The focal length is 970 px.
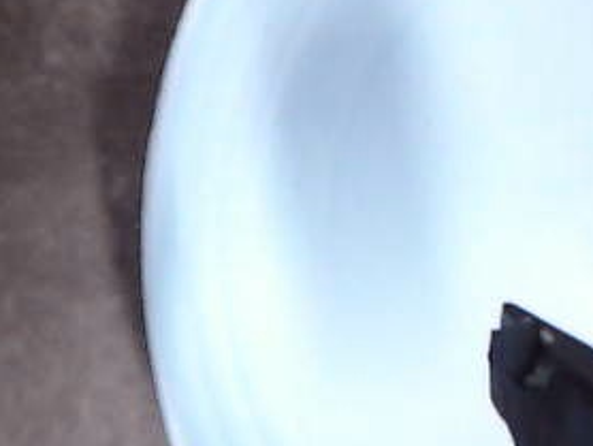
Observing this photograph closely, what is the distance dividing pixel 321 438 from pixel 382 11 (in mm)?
80

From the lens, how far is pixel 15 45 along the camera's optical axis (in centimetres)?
16.3

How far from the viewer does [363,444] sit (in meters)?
0.184

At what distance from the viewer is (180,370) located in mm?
159

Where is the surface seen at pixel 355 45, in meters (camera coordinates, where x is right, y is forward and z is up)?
(0.011, 0.181, 0.033)

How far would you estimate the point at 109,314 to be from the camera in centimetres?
17.0

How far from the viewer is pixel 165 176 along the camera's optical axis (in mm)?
158

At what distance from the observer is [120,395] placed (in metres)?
0.172

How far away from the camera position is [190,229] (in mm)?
167

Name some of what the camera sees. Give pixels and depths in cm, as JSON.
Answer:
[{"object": "plate", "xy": [519, 146], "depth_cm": 19.6}]

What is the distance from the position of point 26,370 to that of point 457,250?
8.4cm

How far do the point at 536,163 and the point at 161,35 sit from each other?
0.079 m

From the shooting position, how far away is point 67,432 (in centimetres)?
16.8

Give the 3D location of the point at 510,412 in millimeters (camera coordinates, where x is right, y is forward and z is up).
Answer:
(29, 137, -25)

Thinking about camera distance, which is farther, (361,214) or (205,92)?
(361,214)

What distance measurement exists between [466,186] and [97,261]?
2.87 inches

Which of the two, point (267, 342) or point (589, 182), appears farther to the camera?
point (589, 182)

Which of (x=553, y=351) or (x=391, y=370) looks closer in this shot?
(x=553, y=351)
